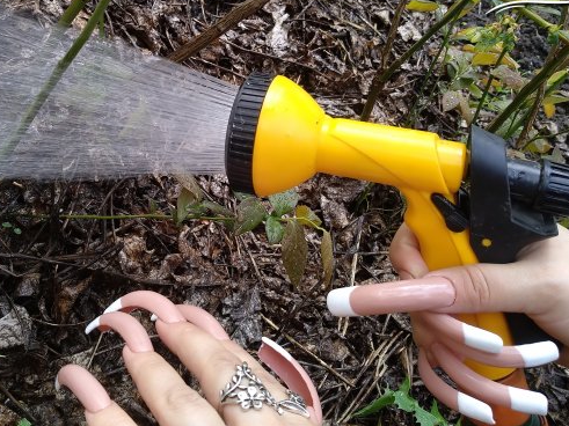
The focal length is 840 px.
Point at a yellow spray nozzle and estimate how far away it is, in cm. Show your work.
Position in the image: (328, 145)
Endpoints: (228, 129), (465, 168)
Span in the image = √((465 − 228)² + (168 − 129)²) = 240 px
Actual span ≈ 10.6 cm
Depth = focal length × actual span / span in the image = 840 × 10.6 / 240 = 37.1 cm
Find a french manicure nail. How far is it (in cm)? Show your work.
Position in the image: (392, 298)
Endpoints: (328, 303), (454, 292)
Span in the image = √((454 − 328)² + (303 − 292)²) = 126 px
Actual span ≈ 5.5 cm
Depth = focal length × actual span / span in the image = 840 × 5.5 / 126 = 36.7 cm
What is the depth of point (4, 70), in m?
0.504
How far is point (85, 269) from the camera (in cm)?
51.3
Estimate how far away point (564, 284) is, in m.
0.361
